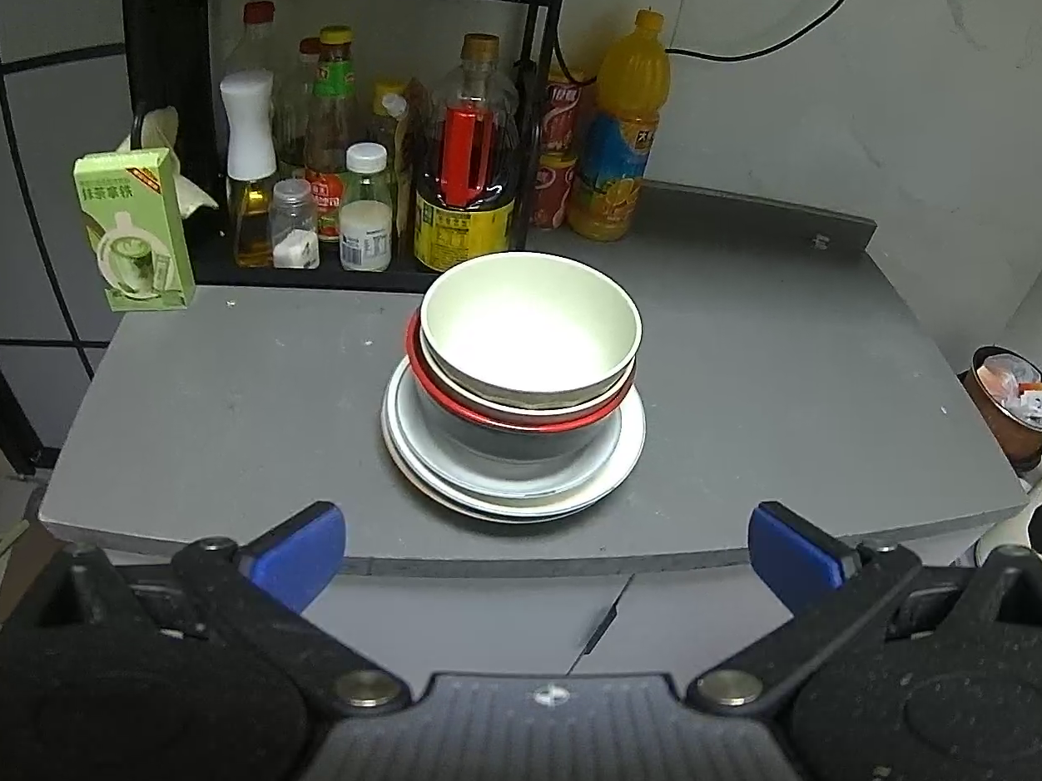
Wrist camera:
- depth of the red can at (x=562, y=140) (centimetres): 67
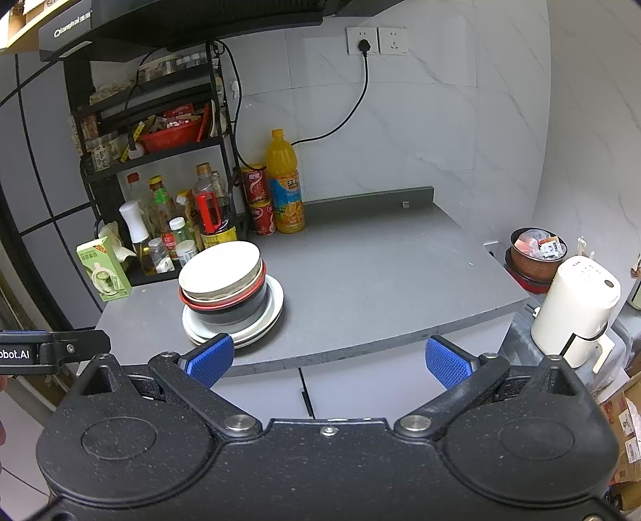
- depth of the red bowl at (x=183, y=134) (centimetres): 55
